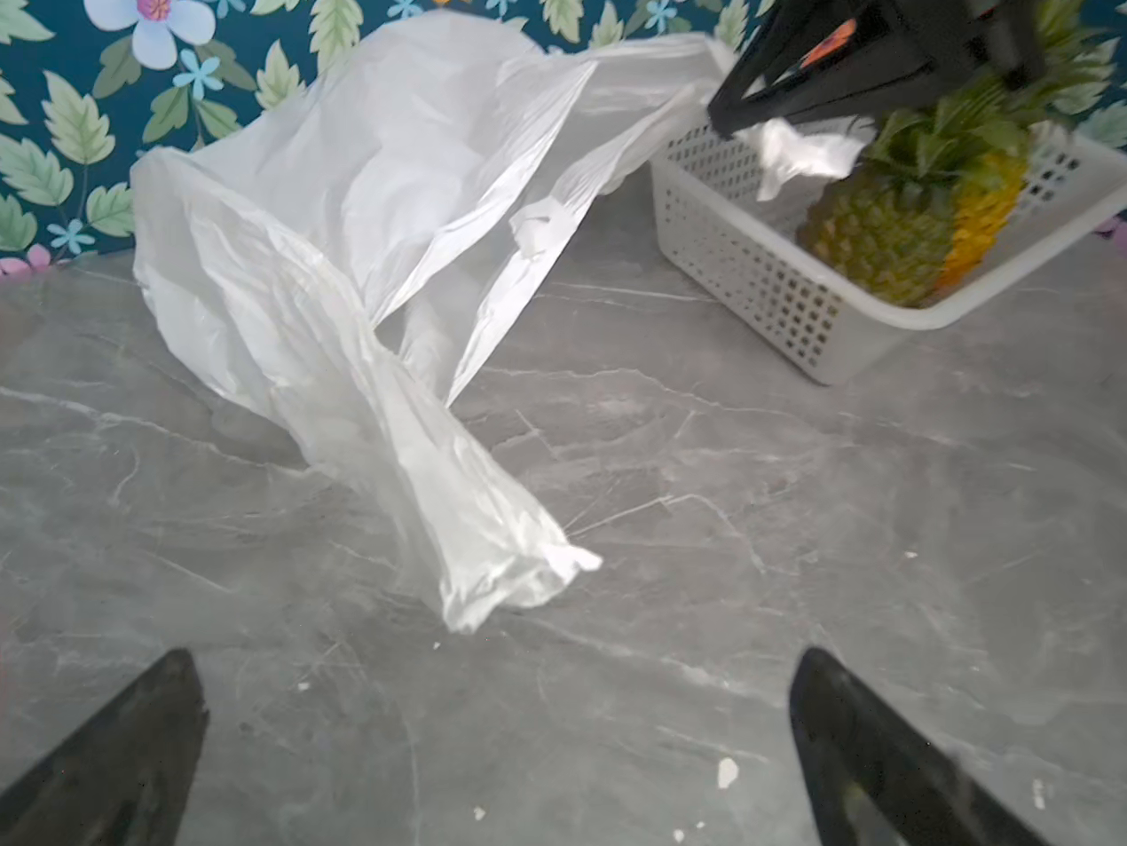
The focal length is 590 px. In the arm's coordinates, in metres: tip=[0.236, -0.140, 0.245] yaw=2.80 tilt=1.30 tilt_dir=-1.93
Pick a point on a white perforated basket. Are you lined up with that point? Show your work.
White perforated basket: at (726, 235)
Where the gripper would land, going straight down: below the image
Error right in the image: about 0.169 m
Error up in the image: about 0.331 m
Image right, in the arm's axes = (cos(yaw), sin(yaw)) = (cos(2.80), sin(2.80)) = (-0.942, 0.335)
Image up, in the arm's axes = (-sin(yaw), cos(yaw)) = (-0.335, -0.942)
Move = error right * image right + error up * image up = 0.169 * (-0.942, 0.335) + 0.331 * (-0.335, -0.942) = (-0.270, -0.255) m
New position = tip + move = (0.236, -0.140) + (-0.270, -0.255) = (-0.034, -0.395) m
Length of the move = sqrt((-0.270)^2 + (-0.255)^2) = 0.371 m
Lined up (within 0.02 m)? 0.371 >= 0.02, so no
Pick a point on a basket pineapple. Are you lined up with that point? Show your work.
Basket pineapple: at (910, 220)
Where the gripper would land, going straight down: below the image
Error right in the image: about 0.276 m
Error up in the image: about 0.304 m
Image right, in the arm's axes = (cos(yaw), sin(yaw)) = (cos(2.80), sin(2.80)) = (-0.942, 0.335)
Image up, in the arm's axes = (-sin(yaw), cos(yaw)) = (-0.335, -0.942)
Move = error right * image right + error up * image up = 0.276 * (-0.942, 0.335) + 0.304 * (-0.335, -0.942) = (-0.362, -0.194) m
New position = tip + move = (0.236, -0.140) + (-0.362, -0.194) = (-0.126, -0.334) m
Length of the move = sqrt((-0.362)^2 + (-0.194)^2) = 0.411 m
Lined up (within 0.02 m)? 0.411 >= 0.02, so no
